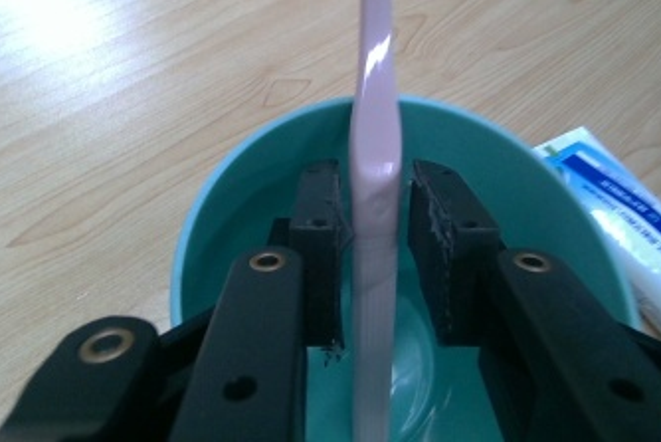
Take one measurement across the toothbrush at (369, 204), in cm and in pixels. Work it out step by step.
True span ~ 1.0 cm
Edge pixels: (353, 204), (398, 204)
Span in pixels = 398 - 353 = 45 px
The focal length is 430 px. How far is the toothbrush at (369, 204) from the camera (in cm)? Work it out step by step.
Distance = focal length * true span / span in pixels = 430 * 1.0 / 45 = 9.6 cm
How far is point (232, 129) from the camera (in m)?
0.214
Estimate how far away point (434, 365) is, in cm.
16.2
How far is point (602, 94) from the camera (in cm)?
26.5
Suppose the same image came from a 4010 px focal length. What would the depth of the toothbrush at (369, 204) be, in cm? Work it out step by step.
Distance = focal length * true span / span in pixels = 4010 * 1.0 / 45 = 89.1 cm
